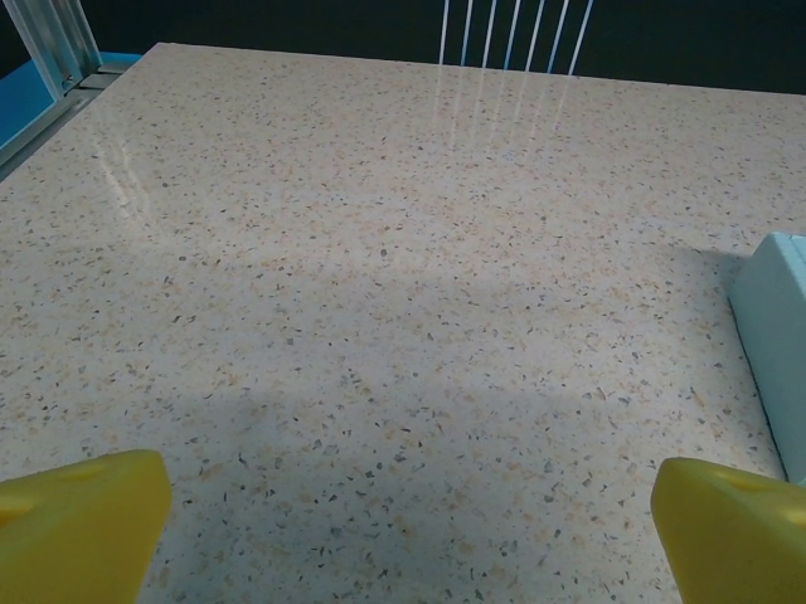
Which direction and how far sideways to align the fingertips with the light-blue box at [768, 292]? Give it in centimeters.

15.2 right

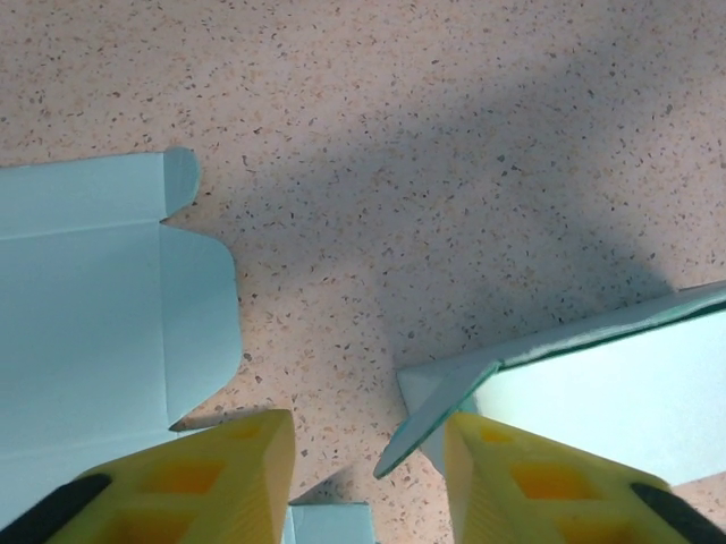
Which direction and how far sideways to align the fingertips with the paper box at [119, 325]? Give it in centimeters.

12.0 left

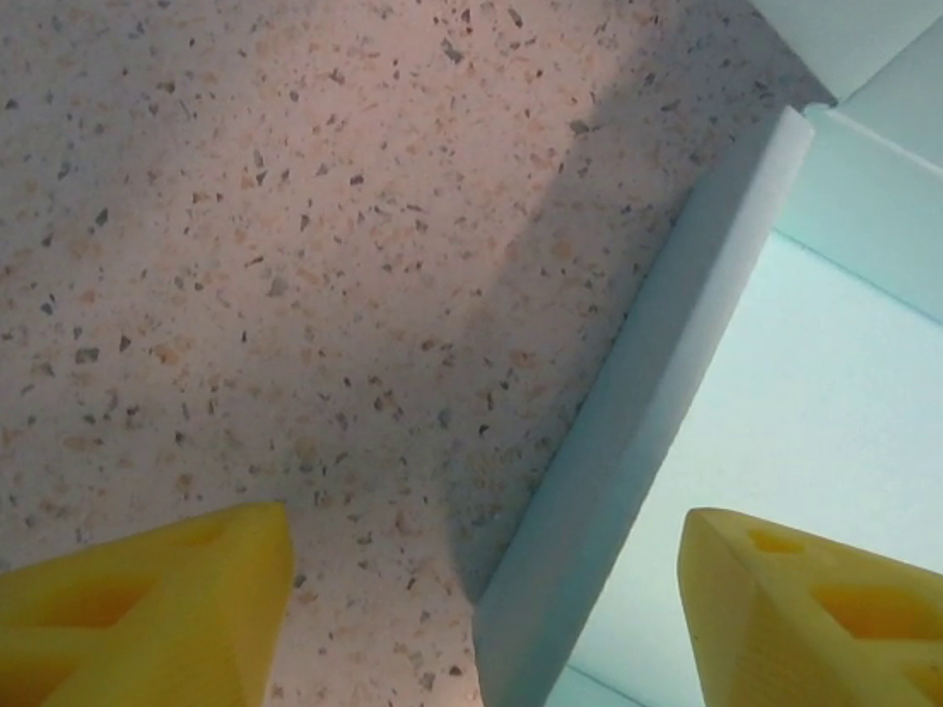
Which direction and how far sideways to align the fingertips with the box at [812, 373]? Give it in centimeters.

6.8 right

